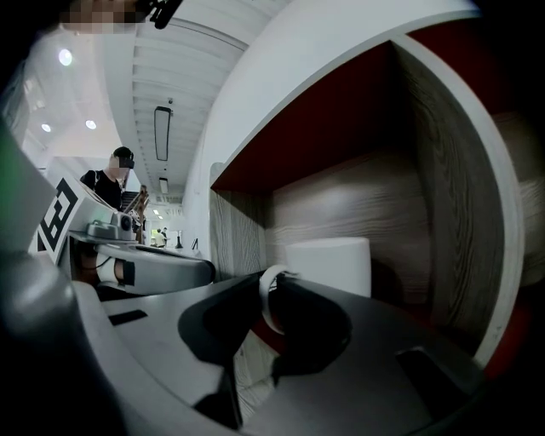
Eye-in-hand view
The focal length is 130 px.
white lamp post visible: No.
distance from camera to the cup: 4 in.
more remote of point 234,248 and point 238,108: Point 238,108.
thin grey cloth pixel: Not found.
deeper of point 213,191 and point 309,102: Point 213,191.
